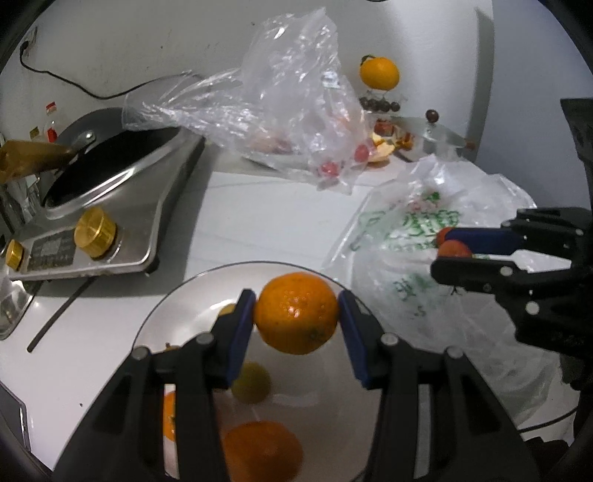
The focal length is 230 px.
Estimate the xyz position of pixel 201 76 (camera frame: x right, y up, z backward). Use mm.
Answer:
(-223, 386, -405)

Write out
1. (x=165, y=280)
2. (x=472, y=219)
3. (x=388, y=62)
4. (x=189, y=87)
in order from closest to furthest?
(x=165, y=280), (x=472, y=219), (x=189, y=87), (x=388, y=62)

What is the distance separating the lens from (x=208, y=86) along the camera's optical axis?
31.7 centimetres

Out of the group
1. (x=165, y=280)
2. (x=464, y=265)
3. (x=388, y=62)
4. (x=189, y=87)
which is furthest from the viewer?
(x=388, y=62)

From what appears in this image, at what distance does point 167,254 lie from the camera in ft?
0.75

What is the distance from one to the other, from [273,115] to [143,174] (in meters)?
0.18

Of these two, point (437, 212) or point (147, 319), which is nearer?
point (147, 319)

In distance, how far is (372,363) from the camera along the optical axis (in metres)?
0.07

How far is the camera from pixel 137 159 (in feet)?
0.71

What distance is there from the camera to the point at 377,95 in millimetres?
447

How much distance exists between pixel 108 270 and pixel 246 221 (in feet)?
0.54

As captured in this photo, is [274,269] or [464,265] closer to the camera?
[464,265]

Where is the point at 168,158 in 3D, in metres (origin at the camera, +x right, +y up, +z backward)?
(-0.152, 0.097, -0.230)

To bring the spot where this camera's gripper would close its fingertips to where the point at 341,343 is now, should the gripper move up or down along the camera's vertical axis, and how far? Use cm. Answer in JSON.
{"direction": "down", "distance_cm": 3.8}

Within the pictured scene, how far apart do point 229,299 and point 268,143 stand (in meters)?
0.24

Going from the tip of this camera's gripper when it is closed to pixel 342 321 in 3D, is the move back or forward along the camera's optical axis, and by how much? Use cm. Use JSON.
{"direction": "back", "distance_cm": 2.6}

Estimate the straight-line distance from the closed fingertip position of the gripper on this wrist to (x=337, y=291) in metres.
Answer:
0.04

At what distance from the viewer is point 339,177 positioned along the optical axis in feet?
1.02

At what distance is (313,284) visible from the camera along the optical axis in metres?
0.11

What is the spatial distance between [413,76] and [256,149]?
1.953ft

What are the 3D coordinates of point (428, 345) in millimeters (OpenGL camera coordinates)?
(106, -85, -144)

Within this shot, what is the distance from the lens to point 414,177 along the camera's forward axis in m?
0.20

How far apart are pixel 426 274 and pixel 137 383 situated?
0.767ft

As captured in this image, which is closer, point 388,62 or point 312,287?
point 312,287

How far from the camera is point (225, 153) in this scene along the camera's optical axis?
425 millimetres

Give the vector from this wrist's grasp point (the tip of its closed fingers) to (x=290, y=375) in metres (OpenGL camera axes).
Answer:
(-0.003, -0.057, -0.003)

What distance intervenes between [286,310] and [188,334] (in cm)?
9.9
